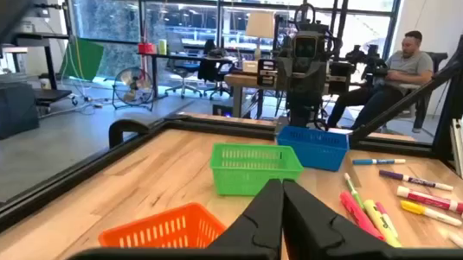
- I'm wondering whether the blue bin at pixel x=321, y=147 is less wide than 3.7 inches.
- No.
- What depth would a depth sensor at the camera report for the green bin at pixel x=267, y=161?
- From the lens, the green bin at pixel x=267, y=161 is about 21.8 inches away.
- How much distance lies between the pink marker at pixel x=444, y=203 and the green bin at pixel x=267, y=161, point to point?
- In the real scene, the pink marker at pixel x=444, y=203 and the green bin at pixel x=267, y=161 are separated by 12.4 inches, point to point.
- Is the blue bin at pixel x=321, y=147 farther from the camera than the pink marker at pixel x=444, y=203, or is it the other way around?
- Of the blue bin at pixel x=321, y=147 and the pink marker at pixel x=444, y=203, the one sitting further away is the blue bin.
